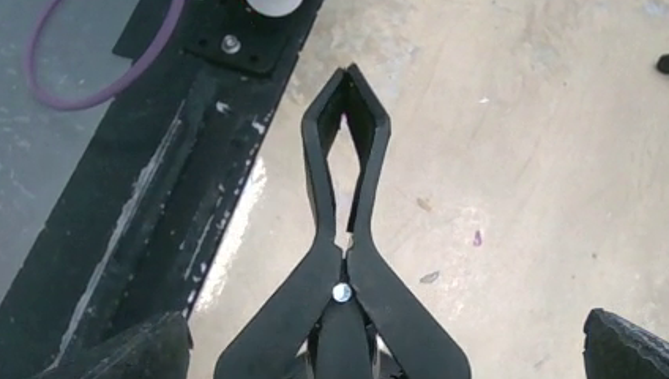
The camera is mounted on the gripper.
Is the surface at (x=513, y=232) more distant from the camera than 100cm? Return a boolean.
False

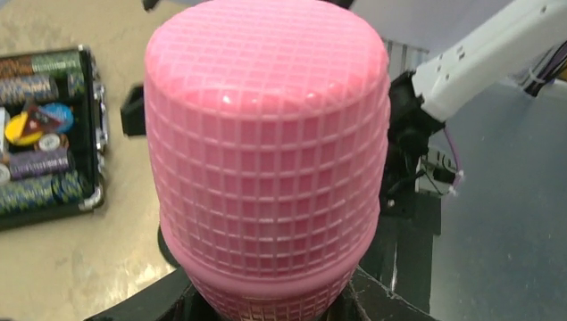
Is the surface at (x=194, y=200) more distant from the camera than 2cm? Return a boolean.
True

